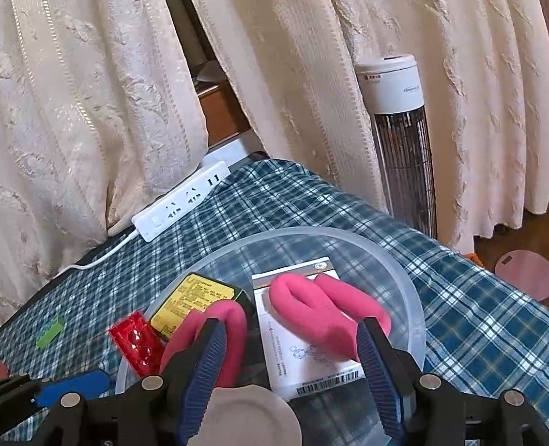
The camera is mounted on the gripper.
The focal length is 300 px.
Measured from the camera, the closer of the red brick at 134,342 and the white lid at 243,443 is the white lid.
Of the white box at 306,356 and the loose green brick at 50,332, nearest the camera position is the white box.
Between the tower heater at 398,138 and the surface at 547,258, the more distant from the lens is the surface at 547,258.
From the camera's viewpoint, the closer of the surface at 281,113 and the surface at 182,315 is the surface at 182,315.
The surface at 430,218 is at a depth of 64.9 cm.
Checking the surface at 397,409 against the surface at 220,170, the one with less depth is the surface at 397,409.
The distance from the camera to the surface at 56,133 comes out to 38.5 cm.
